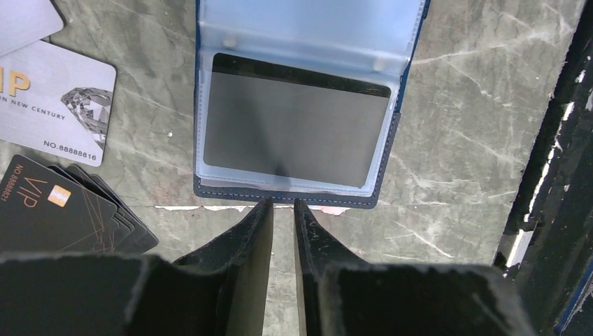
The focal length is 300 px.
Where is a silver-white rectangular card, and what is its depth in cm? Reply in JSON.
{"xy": [56, 83], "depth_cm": 14.1}
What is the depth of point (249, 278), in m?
0.078
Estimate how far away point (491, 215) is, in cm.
19.1
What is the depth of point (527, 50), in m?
0.153
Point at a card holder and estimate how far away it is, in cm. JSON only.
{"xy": [299, 98], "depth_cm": 14.4}
